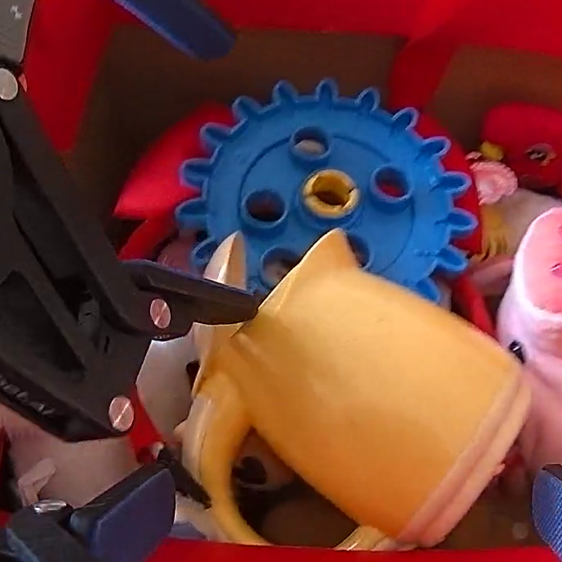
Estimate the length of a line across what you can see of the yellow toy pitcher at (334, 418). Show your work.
Actual size ≈ 9.6 cm
Endpoints: (211, 330), (464, 512)
Size in the image = √((464 - 211)² + (512 - 330)²) = 312 px
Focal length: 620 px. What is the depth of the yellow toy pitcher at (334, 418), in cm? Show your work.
Distance = focal length × actual size / size in the image = 620 × 9.6 / 312 = 19.1 cm
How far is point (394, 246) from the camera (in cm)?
26.2
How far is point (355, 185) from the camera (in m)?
0.255
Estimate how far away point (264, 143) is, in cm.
26.5
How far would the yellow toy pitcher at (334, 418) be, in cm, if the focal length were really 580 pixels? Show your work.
Distance = focal length × actual size / size in the image = 580 × 9.6 / 312 = 17.8 cm
